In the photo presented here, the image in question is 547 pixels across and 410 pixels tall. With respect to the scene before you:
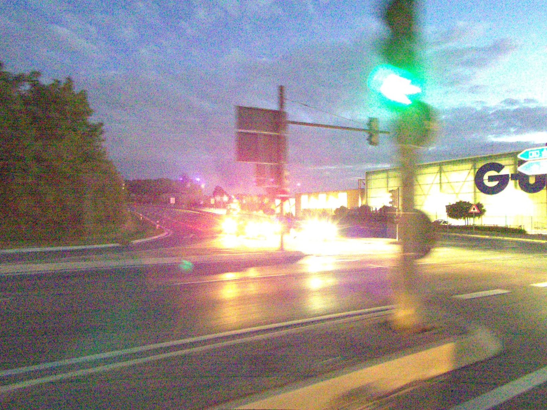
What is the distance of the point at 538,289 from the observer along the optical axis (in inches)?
283

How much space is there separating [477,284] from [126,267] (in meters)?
9.21

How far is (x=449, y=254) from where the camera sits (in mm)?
15184

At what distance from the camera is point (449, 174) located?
2413 inches

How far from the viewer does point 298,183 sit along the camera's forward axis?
1498cm

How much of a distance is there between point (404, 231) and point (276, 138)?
11.7 m

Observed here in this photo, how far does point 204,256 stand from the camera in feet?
39.3

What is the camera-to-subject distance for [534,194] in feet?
166

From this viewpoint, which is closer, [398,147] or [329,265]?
[398,147]

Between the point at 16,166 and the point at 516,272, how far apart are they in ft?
76.4

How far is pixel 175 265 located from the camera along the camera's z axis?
10.5 metres

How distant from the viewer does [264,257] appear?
1314 cm

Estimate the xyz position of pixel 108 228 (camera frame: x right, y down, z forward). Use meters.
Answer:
(-15.74, 2.19, 31.58)

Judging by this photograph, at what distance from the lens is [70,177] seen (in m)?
25.7

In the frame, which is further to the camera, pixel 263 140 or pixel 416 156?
pixel 263 140

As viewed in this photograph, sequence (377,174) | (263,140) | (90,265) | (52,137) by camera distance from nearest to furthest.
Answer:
(90,265) < (263,140) < (52,137) < (377,174)

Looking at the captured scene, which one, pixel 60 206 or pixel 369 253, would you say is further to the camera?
pixel 60 206

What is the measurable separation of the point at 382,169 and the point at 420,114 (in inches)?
2894

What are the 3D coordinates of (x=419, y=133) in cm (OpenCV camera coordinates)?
(176, -82, 413)

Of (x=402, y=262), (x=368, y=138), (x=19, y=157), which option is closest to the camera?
(x=402, y=262)

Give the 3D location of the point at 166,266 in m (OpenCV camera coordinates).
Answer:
(-3.29, 1.81, 10.22)

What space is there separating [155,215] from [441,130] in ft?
222

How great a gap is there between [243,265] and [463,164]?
197ft
